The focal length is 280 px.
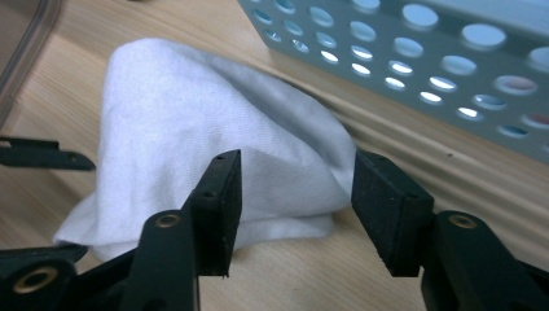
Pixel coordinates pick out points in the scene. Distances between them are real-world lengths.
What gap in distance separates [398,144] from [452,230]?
7.6 cm

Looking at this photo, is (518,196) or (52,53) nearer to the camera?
(518,196)

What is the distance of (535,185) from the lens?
117 mm

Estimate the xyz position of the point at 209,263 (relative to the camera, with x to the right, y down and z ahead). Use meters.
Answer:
(-0.017, 0.028, 0.072)

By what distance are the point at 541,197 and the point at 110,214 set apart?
17.0cm

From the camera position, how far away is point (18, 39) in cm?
21.4

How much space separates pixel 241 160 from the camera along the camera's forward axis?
0.104m

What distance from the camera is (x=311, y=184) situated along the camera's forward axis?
106 mm

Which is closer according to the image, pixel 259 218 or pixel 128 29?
pixel 259 218

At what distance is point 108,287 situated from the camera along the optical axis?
6.0 centimetres

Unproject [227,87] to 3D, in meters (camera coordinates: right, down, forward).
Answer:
(-0.017, -0.025, 0.105)

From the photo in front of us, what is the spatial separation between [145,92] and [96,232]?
0.184ft

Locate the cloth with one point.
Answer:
[196, 123]

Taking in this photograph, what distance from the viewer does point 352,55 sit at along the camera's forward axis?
110 mm

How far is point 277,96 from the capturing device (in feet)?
0.419

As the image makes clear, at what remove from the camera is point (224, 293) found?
0.474 feet

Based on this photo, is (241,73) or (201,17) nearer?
(241,73)

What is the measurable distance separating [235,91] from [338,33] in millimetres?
43
